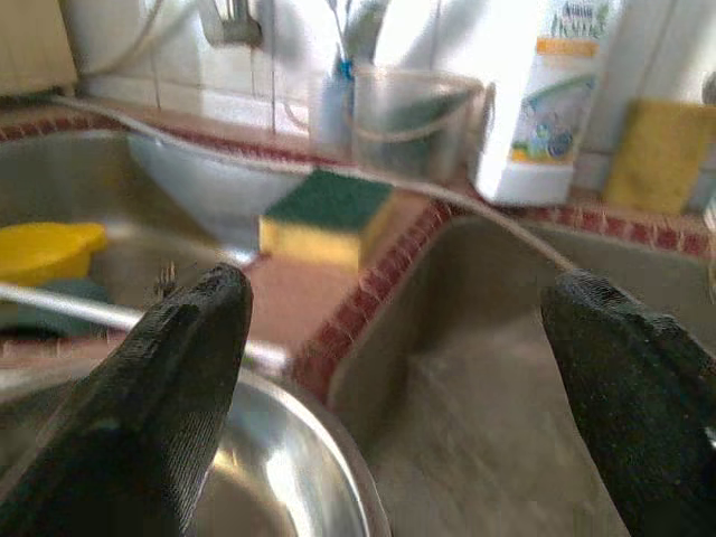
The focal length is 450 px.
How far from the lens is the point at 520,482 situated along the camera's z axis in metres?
0.312

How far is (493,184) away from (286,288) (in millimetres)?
213

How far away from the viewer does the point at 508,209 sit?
1.267ft

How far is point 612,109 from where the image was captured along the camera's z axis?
40.1cm

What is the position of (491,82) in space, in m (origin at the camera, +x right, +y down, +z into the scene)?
(0.112, -0.149, 0.371)

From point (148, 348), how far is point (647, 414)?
75 mm

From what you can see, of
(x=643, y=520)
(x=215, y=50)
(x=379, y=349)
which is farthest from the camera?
(x=215, y=50)

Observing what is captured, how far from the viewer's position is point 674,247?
0.354m

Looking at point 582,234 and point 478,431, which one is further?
point 582,234

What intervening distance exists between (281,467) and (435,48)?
418mm

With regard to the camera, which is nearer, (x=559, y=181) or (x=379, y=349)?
(x=379, y=349)

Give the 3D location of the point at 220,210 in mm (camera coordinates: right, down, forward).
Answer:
(-159, -61, 529)

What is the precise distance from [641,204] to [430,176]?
0.620 feet

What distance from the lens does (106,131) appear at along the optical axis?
54.6 cm

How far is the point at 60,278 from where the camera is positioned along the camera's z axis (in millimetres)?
457

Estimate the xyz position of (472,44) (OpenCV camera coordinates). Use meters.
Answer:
(0.112, -0.209, 0.427)

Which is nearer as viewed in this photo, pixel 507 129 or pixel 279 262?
pixel 279 262

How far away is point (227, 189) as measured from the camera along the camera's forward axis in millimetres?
509

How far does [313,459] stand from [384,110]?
0.984 ft

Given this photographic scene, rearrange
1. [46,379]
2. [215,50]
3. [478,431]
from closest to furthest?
[46,379] → [478,431] → [215,50]

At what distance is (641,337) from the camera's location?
0.236 ft

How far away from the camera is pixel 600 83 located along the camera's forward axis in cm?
33.9

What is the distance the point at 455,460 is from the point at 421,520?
0.048 m
